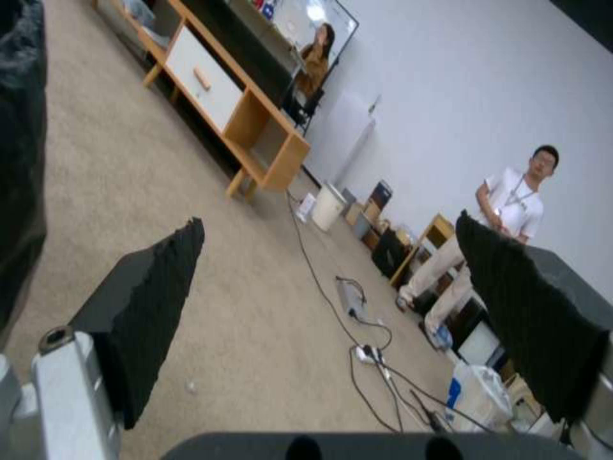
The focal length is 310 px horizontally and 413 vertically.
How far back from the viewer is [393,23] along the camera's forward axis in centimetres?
420.1

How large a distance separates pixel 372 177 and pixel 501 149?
63.91 inches

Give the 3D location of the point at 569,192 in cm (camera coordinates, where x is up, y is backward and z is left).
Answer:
(35.9, -374.0, -316.4)

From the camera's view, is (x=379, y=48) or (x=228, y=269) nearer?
(x=228, y=269)

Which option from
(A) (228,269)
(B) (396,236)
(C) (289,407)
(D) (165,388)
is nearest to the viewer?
(D) (165,388)

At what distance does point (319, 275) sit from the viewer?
180.0 cm

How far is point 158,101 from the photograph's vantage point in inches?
66.73

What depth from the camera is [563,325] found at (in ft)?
0.265

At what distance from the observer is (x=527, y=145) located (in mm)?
3835

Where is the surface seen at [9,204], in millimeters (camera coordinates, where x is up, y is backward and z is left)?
(12, -186, 178)

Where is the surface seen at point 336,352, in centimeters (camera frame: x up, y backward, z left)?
(-37.6, -128.9, -11.9)

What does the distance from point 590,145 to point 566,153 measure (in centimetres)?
26.0

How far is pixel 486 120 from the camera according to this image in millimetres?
3950

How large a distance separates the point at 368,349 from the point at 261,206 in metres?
0.871

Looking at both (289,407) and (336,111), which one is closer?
(289,407)

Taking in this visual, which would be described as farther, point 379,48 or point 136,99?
point 379,48

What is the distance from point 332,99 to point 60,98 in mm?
3778

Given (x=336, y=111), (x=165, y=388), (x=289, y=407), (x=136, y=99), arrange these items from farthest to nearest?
(x=336, y=111) → (x=136, y=99) → (x=289, y=407) → (x=165, y=388)

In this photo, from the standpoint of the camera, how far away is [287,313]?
1209mm

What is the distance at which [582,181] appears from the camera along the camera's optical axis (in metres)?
3.702

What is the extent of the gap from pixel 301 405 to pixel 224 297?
0.335 metres

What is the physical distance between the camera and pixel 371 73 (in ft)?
14.113

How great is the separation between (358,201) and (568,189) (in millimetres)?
2526
